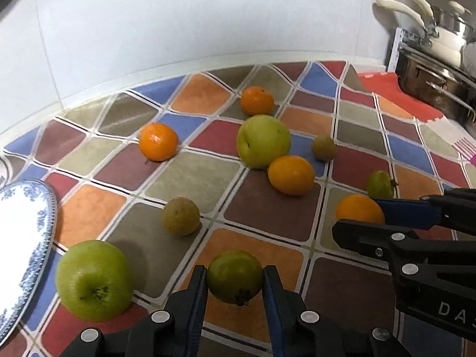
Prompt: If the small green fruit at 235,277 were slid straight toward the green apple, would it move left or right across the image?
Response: Left.

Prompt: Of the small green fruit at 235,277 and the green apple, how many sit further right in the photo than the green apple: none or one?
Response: One.

